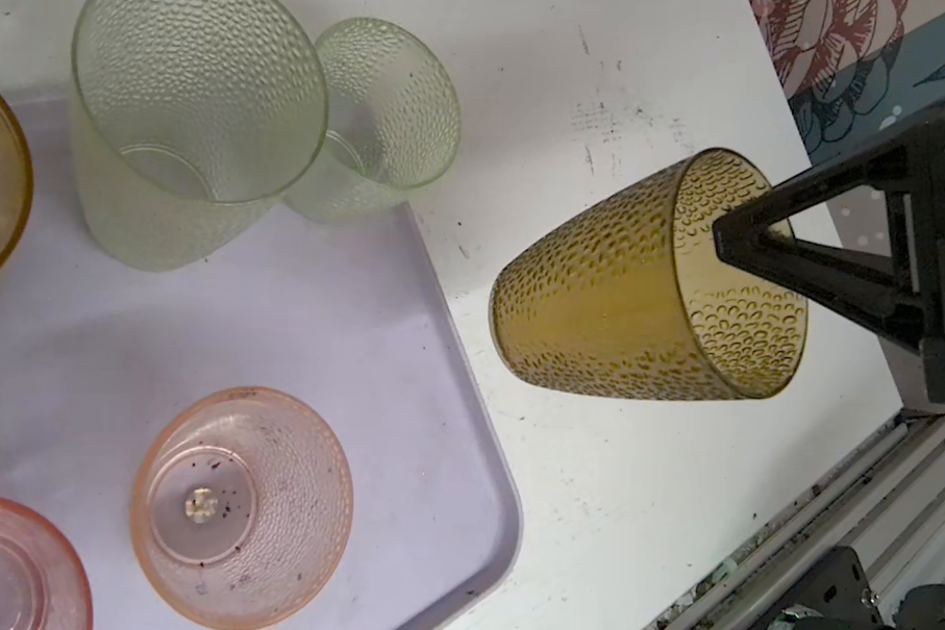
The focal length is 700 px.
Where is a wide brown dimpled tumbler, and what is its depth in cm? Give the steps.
Location: (626, 312)
Edges: (611, 196), (676, 399)
Apparent size = sqrt((676 - 611)^2 + (399 - 196)^2) = 213 px
Physical size: about 6.6 cm
Distance from the camera = focal length * physical size / apparent size = 700 * 6.6 / 213 = 21.7 cm
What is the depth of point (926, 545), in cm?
56.3
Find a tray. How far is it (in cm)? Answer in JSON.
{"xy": [15, 395], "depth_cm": 27.6}
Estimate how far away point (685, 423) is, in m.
0.461
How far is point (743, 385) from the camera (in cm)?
22.0
